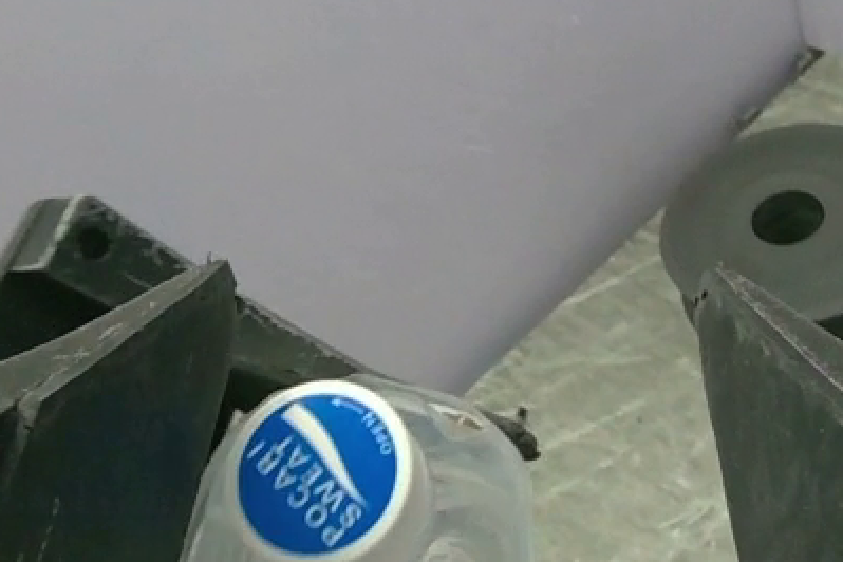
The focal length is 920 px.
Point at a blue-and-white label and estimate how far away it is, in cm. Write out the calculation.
Location: (320, 451)
Edges: (239, 476), (398, 476)
Apparent span = 398 - 239 = 159 px
Actual span ~ 2.4 cm
Depth = focal length * actual span / apparent span = 920 * 2.4 / 159 = 13.9 cm
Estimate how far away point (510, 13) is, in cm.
71.6
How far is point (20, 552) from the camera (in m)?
0.084
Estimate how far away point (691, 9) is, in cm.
82.4
